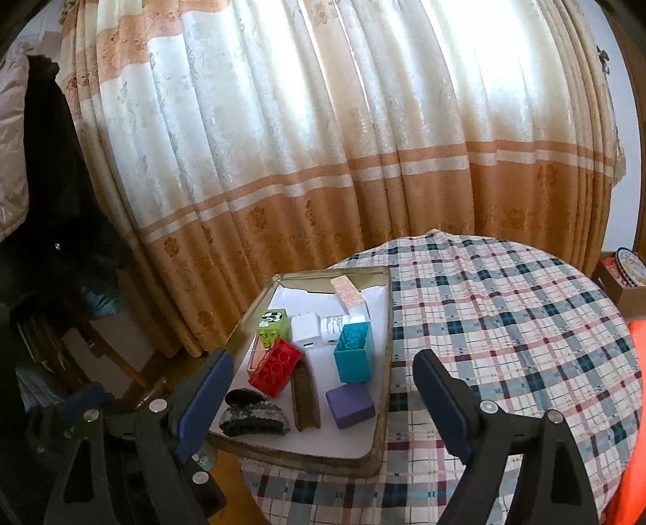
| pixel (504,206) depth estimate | 65.6 cm |
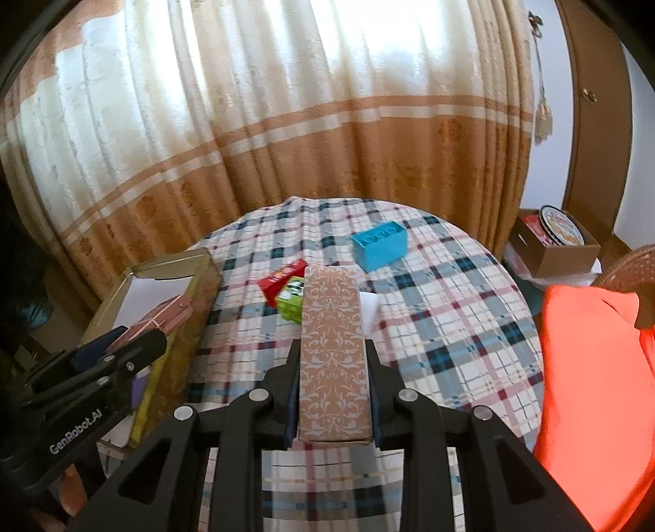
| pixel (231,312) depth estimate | 29.9 cm |
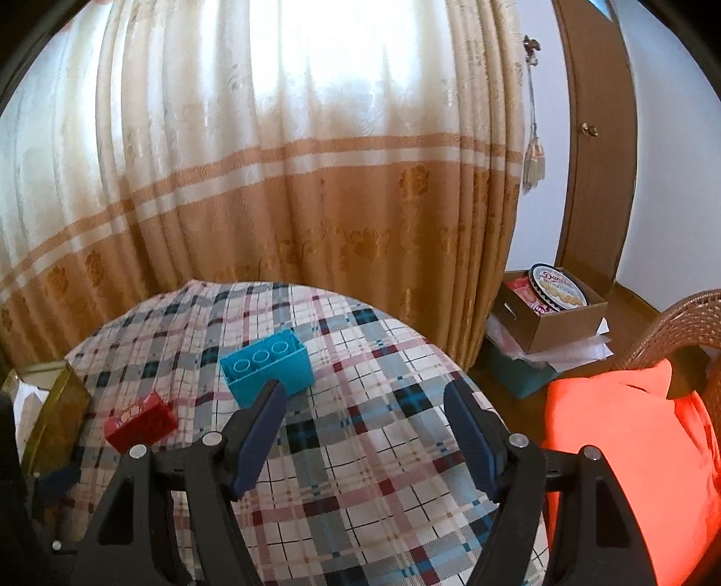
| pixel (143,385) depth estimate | 20.7 cm |
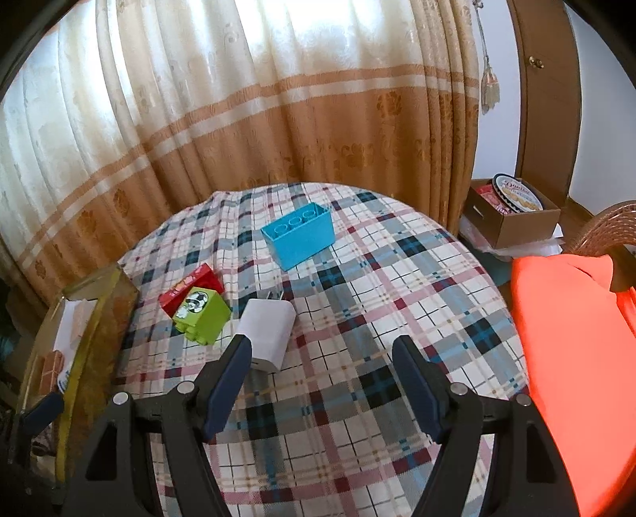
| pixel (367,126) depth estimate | 55.7 cm |
